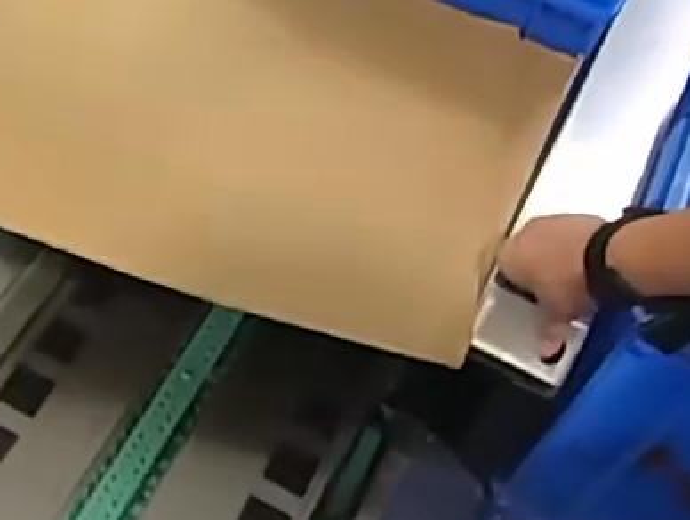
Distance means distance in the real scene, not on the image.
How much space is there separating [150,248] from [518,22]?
0.465 m

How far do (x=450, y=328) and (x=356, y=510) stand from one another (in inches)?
8.20

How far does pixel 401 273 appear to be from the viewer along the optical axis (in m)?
0.867

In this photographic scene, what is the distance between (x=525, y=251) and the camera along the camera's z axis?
783 millimetres

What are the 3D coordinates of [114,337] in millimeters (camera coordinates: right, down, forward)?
(-227, 76, 958)

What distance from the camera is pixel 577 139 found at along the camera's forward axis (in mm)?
1276

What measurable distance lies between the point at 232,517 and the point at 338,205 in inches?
11.59

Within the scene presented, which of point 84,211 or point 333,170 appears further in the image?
point 333,170

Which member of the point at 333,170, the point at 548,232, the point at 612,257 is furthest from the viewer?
the point at 333,170

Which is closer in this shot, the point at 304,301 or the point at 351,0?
the point at 304,301

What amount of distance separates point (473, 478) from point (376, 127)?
36.5 cm

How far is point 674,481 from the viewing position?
2.907 feet

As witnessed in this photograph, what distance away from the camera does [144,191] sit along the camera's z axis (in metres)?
0.835

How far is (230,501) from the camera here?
0.898m

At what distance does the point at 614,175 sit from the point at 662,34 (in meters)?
0.190

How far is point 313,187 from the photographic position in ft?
2.948

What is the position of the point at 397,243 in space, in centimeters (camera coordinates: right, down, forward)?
(4.5, -1.5, 88.4)

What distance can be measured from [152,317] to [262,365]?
12.3cm

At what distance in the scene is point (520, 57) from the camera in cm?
102.8

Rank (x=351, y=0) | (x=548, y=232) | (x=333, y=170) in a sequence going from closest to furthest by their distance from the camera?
(x=548, y=232) < (x=333, y=170) < (x=351, y=0)

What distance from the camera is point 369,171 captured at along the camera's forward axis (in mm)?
919

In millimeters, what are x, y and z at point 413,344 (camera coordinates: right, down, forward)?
(54, 69, 824)

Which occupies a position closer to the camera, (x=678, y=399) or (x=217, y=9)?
(x=678, y=399)
